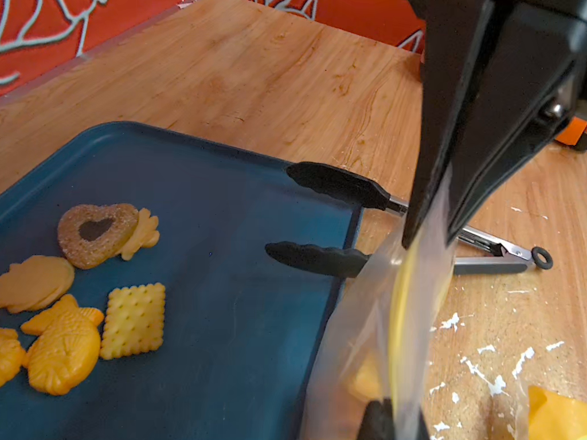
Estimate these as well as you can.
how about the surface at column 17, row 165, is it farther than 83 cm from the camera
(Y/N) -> N
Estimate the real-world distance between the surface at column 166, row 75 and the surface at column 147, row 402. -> Roughly 37.3 cm.
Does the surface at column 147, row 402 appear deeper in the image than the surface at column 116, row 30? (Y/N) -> N
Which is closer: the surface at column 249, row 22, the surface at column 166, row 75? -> The closer one is the surface at column 166, row 75.
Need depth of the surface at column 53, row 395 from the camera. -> About 27.3 cm from the camera.
